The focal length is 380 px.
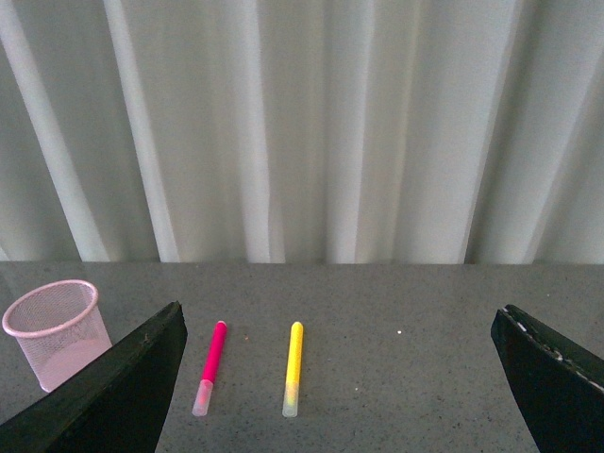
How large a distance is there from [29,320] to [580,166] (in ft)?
2.583

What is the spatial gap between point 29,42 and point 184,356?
442mm

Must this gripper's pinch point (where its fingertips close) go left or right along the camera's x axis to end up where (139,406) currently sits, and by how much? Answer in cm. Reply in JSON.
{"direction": "left", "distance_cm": 4.2}

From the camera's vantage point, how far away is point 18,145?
59.2 centimetres

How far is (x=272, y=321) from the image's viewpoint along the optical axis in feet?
1.719

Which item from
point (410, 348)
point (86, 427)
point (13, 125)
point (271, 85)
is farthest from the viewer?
point (13, 125)

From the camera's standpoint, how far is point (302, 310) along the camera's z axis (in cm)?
54.2

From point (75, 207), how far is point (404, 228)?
55.1cm

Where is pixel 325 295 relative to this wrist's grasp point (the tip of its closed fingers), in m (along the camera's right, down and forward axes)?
(0.027, 0.076, 0.472)

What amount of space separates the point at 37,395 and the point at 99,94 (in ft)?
1.346

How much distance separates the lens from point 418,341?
0.487 metres

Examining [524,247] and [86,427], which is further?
[524,247]

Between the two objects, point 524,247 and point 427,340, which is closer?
point 427,340

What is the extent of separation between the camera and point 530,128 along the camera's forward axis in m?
0.548

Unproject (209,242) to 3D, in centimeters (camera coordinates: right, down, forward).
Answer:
(-16.8, 2.0, 67.8)

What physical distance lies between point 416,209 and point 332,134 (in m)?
0.192

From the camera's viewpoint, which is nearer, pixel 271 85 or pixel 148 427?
pixel 148 427

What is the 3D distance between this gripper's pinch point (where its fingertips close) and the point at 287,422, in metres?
0.337

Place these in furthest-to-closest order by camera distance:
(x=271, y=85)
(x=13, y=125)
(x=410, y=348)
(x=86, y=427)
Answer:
(x=13, y=125), (x=271, y=85), (x=410, y=348), (x=86, y=427)

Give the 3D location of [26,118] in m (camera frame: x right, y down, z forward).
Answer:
(-0.420, -0.172, 0.567)

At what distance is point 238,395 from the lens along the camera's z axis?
415 mm

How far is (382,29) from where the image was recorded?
0.480 m

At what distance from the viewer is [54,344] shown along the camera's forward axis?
369 mm

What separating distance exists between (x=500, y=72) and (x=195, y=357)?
534mm

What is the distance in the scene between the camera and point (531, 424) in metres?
0.085

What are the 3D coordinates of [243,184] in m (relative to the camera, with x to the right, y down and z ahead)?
(-0.093, -0.075, 0.602)

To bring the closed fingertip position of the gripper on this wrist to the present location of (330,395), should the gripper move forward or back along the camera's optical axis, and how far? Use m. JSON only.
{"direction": "forward", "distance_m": 0.315}
